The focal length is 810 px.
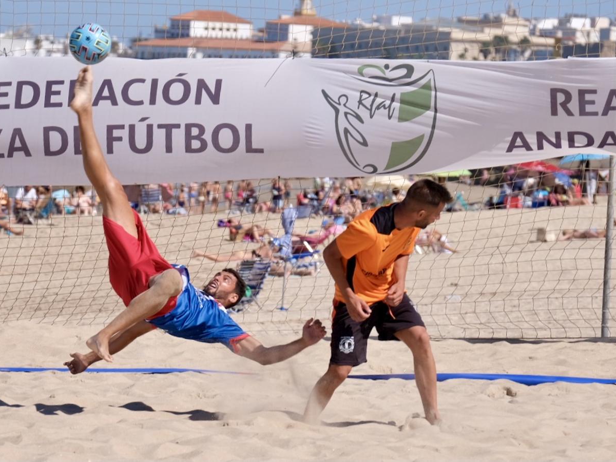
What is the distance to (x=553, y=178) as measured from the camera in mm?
13535

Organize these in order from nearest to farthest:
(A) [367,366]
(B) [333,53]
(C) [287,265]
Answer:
(A) [367,366] → (B) [333,53] → (C) [287,265]

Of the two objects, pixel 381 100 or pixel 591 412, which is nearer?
pixel 591 412

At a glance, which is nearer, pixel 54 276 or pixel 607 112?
pixel 607 112

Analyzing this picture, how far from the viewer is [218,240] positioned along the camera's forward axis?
12481 millimetres

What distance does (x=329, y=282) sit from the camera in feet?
29.2

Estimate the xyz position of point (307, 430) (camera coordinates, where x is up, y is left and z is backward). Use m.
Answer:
(-0.91, 0.00, -3.70)

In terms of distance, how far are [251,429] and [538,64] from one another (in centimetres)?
355

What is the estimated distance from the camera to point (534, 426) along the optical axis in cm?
380

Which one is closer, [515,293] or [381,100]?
[381,100]

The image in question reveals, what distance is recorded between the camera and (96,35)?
13.9 feet

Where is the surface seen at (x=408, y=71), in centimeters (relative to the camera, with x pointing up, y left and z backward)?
(116, -73, -589)

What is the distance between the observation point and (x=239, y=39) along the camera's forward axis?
6.46m

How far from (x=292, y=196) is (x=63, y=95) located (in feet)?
39.7

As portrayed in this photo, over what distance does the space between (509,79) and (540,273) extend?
135 inches

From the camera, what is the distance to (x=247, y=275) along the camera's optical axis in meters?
8.06

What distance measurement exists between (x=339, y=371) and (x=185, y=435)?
0.74m

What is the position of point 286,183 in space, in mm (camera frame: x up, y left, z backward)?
(477, 214, -8157)

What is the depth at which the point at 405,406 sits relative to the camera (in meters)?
4.37

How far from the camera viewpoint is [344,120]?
5894 mm

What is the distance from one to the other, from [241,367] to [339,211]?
5.88 m

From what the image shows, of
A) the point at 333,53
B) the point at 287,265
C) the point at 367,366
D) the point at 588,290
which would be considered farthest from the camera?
the point at 287,265

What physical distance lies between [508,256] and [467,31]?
380cm
